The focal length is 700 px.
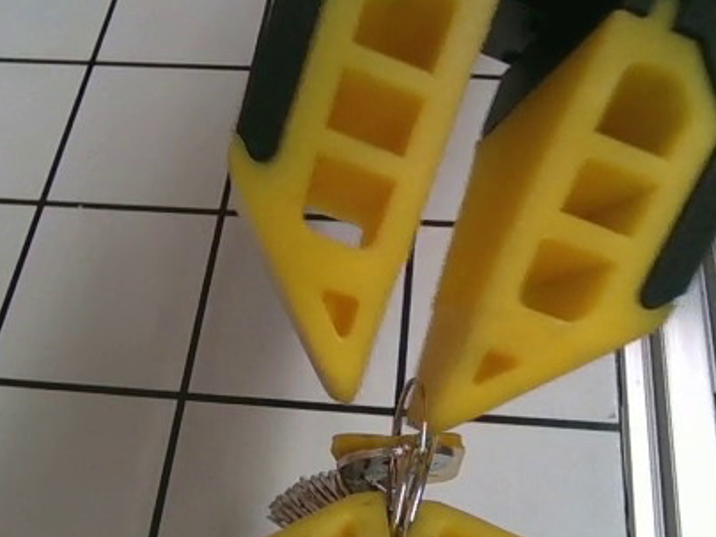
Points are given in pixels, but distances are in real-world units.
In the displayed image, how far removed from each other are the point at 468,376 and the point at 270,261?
31mm

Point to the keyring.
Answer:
(412, 422)

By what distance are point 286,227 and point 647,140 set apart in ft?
0.163

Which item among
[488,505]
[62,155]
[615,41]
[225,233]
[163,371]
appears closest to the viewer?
[615,41]

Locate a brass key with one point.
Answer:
(381,465)

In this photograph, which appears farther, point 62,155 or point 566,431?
point 62,155

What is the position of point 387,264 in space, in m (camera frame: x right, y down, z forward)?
(0.004, 0.000, 0.092)

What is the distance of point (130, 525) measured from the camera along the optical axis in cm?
30.0

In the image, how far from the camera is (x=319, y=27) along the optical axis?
3.30 inches

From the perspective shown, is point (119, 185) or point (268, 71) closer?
point (268, 71)

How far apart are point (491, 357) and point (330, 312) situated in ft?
0.077

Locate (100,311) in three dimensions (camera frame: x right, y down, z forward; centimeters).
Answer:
(-12.7, 2.1, 34.9)

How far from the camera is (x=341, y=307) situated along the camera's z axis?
9.5 cm

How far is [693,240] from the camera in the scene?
0.302 feet

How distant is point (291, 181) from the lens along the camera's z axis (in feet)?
0.290

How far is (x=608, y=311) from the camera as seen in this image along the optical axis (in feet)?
0.308

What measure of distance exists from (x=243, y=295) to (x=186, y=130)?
111 millimetres

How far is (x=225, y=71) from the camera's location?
415 millimetres

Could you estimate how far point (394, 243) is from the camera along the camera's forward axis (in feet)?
0.299
